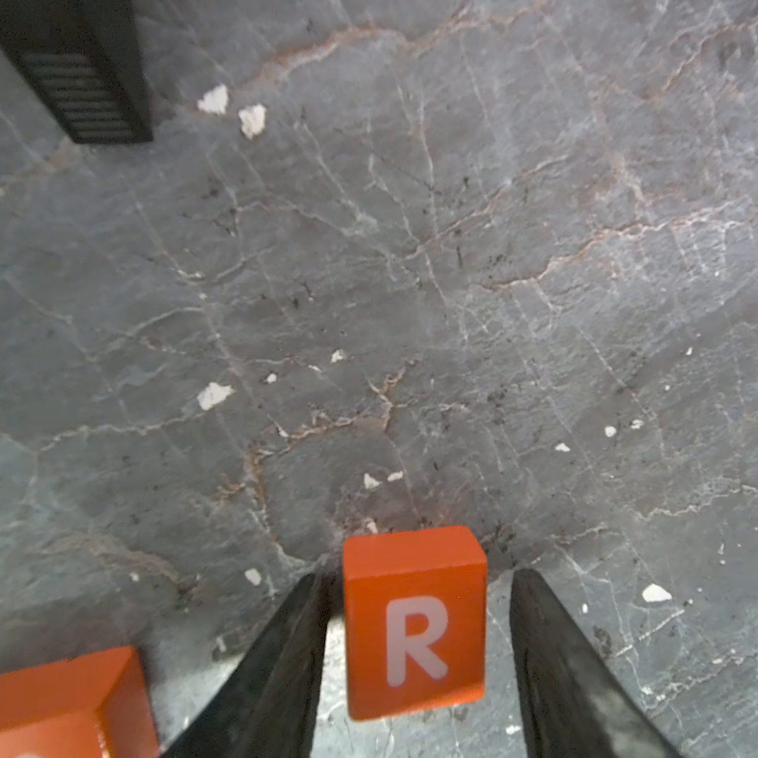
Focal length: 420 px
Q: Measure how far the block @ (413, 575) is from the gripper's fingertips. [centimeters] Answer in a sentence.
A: Distance from the claw tips to the block @ (413, 575) is estimated at 1.7 cm.
